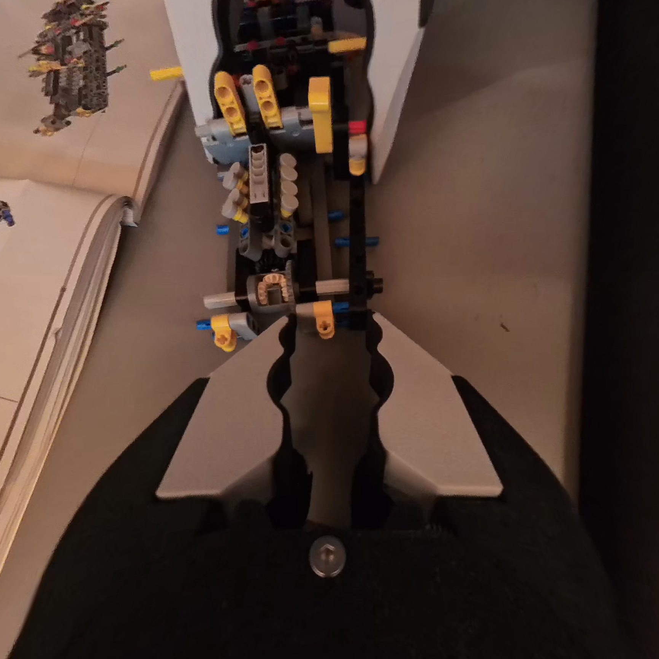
[request] Tell me the distance from the camera to the open instruction booklet seen at (41, 254).
[reply] 16.6 cm
[request] How far is the open instruction booklet seen at (41, 254) from the lego model seen at (285, 199)?
[reply] 13.6 cm
[request] What's the camera depth reading for the table seen at (463, 254)?
[reply] 17.1 cm
[request] What's the distance from my viewpoint to the lego model seen at (285, 199)?
[reply] 14.0 cm
[request] I'm trying to tell which is farther from the camera, the spot at pixel (17, 60) or the spot at pixel (426, 146).
[reply] The spot at pixel (17, 60)
